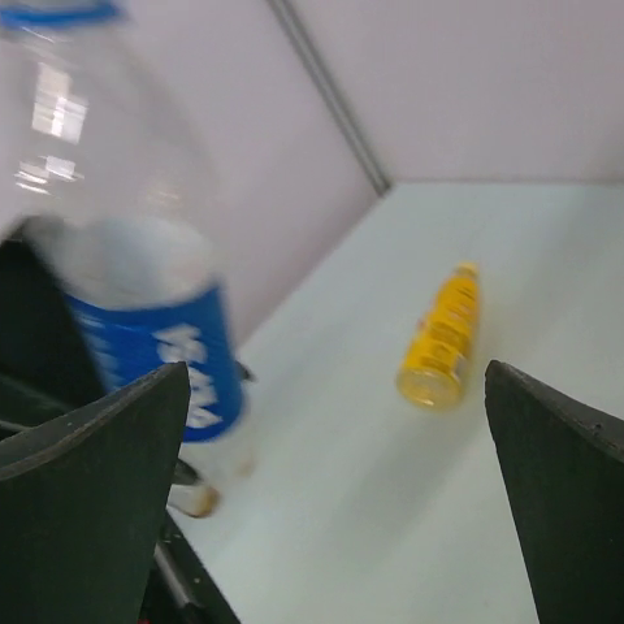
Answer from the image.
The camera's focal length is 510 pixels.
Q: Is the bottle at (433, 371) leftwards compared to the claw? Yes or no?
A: No.
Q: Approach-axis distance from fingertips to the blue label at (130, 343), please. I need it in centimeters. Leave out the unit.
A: 2
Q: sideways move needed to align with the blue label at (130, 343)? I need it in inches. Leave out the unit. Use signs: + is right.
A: -3
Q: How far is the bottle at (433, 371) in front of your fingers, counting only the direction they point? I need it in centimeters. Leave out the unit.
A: 21
